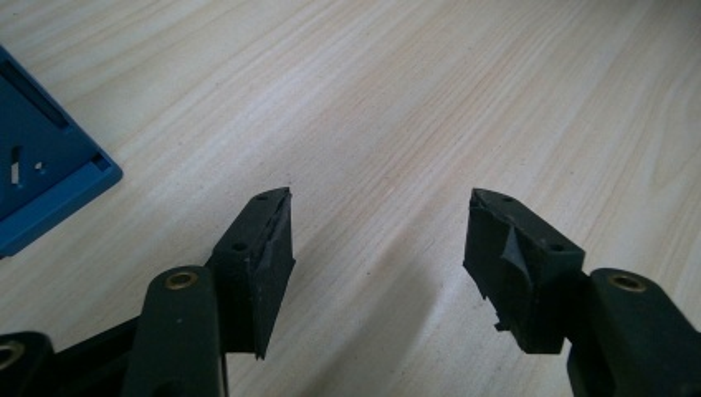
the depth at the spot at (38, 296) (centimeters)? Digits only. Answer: 10.2
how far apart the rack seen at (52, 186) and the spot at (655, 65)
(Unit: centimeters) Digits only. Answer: 25.9
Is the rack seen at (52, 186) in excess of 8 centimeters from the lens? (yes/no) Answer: yes
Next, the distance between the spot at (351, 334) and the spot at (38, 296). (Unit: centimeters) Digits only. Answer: 9.0
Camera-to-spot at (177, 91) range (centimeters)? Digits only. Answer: 13.4
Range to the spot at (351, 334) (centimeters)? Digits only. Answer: 10.9
